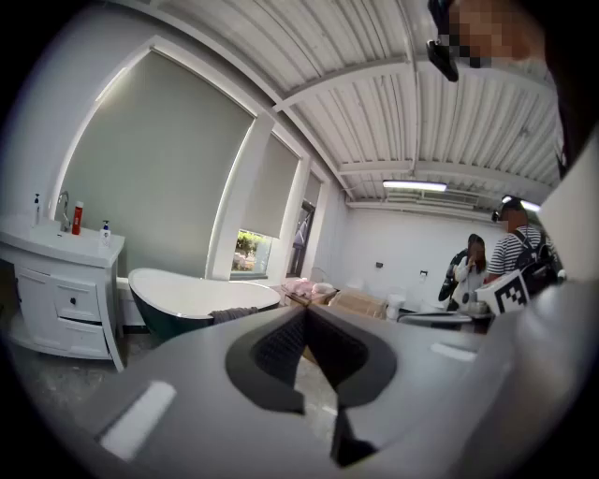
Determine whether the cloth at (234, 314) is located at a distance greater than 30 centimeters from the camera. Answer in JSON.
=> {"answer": true}
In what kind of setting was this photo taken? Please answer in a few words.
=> An indoor room with bathroom fixtures
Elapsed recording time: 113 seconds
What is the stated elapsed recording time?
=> 113 seconds
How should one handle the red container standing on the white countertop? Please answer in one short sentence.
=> Grasp it gently around its middle and keep it upright while lifting.
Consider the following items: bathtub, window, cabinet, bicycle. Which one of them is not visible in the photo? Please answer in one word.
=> Bicycle
